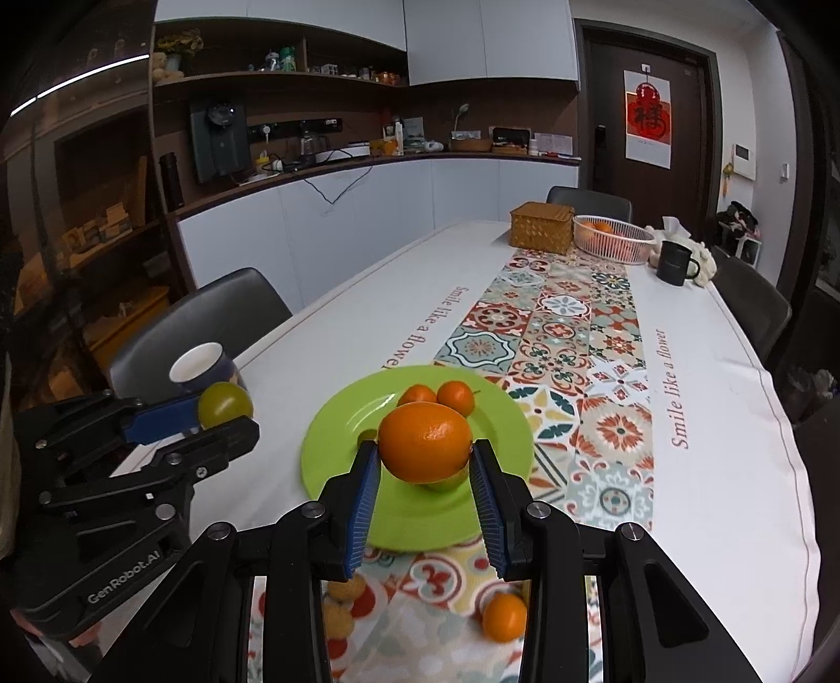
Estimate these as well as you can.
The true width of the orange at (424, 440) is 1.3 inches.
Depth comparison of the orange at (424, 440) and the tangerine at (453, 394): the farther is the tangerine.
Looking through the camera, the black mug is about 23.2 inches away.
